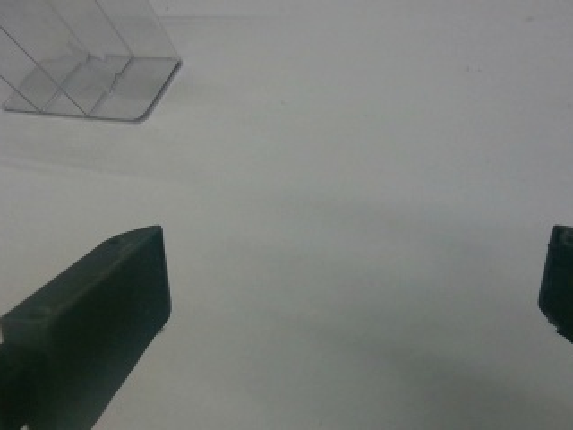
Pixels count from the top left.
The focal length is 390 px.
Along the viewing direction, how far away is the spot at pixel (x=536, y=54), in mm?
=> 194
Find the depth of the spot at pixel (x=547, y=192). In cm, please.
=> 15.5
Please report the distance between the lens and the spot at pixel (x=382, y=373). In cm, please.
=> 13.7
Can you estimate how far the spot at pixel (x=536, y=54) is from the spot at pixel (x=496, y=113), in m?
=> 0.048
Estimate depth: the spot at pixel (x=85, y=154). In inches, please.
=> 9.5
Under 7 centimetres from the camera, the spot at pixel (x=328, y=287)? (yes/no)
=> No.
